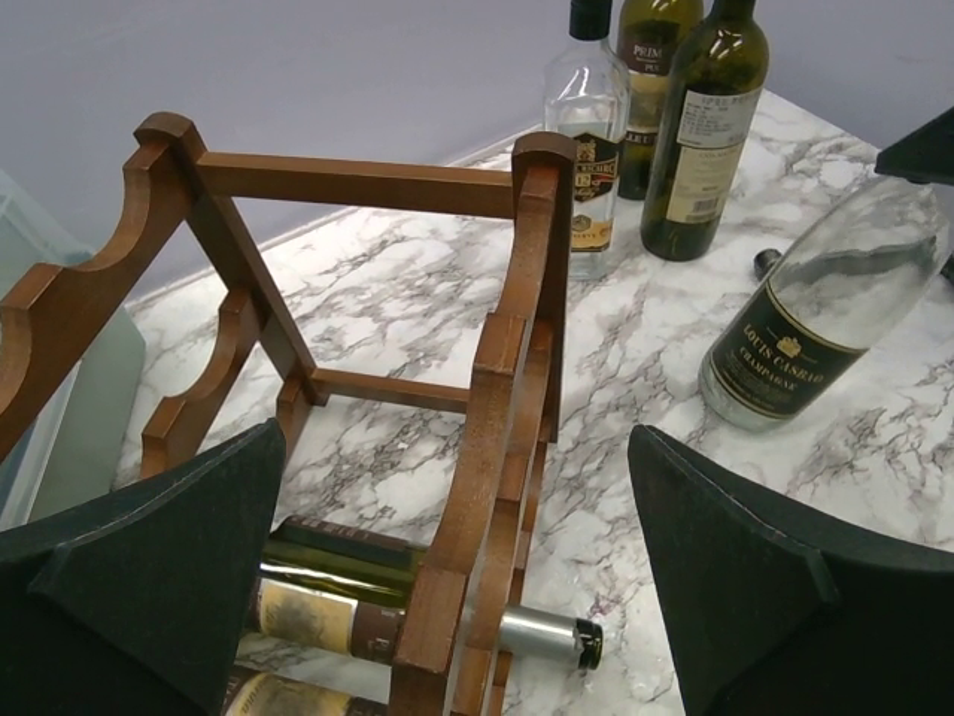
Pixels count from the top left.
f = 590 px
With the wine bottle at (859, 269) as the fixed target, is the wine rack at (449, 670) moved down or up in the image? Up.
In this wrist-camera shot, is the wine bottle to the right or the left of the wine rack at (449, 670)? Right.
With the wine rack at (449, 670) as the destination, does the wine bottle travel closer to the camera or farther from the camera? Closer.
